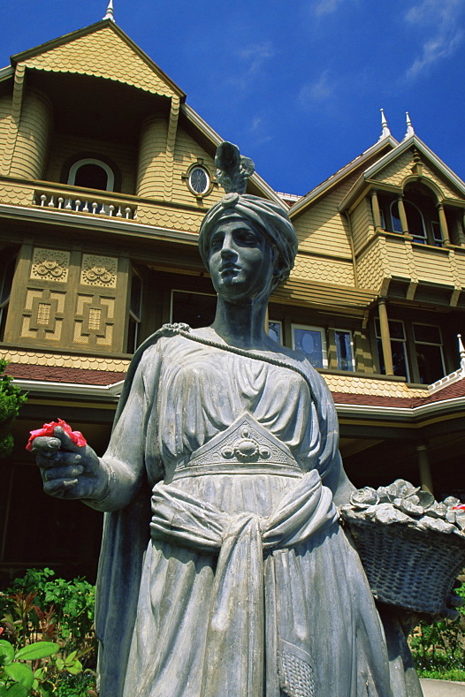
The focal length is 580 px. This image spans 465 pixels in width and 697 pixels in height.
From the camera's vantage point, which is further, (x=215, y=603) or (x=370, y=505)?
(x=370, y=505)

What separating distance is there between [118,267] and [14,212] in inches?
97.4

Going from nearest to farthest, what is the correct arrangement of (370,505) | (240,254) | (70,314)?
(370,505) < (240,254) < (70,314)

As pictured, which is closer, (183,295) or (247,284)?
(247,284)

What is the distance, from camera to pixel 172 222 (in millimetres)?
14385

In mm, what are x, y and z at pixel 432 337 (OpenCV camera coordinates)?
(6065, -346, 17529)

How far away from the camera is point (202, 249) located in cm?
248

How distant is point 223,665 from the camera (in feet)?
4.81

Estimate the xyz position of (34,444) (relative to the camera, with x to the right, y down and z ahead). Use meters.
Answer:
(-0.53, 0.26, 1.58)

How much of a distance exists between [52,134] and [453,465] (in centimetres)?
1410

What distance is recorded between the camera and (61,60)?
14797 millimetres

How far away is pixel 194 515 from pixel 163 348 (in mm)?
758

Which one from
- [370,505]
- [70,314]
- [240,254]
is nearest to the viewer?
[370,505]

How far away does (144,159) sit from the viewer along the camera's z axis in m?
15.3

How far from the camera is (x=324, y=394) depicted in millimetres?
2265

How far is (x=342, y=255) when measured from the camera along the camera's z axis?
1746 cm

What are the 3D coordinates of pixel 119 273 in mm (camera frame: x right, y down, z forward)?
(-2584, -1721, 13509)

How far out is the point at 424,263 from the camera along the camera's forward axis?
1675cm

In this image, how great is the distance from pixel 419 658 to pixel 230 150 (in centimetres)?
870

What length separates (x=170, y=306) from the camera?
14.9m

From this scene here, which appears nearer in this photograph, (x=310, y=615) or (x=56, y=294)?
(x=310, y=615)

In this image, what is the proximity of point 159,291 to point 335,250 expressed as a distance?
5.77 metres

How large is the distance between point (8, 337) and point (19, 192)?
3754 millimetres
